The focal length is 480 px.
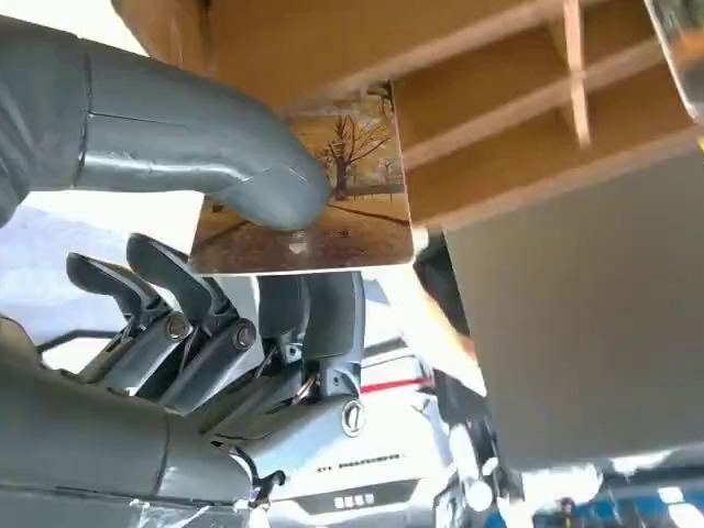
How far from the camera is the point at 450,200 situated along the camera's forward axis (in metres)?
0.19

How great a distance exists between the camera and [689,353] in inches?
9.16

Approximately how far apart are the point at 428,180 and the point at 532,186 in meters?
0.04

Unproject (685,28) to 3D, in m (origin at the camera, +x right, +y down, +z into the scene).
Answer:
(0.089, -0.063, 0.136)

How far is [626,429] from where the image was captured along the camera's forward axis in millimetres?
230

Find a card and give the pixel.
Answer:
(362, 229)

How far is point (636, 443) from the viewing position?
22.5 cm

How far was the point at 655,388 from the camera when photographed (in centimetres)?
23.2

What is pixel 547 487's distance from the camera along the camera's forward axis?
174.4cm

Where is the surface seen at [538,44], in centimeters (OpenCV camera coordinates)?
(6.2, -7.3, 16.5)

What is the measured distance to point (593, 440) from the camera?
0.23 metres

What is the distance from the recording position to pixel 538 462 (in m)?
0.24
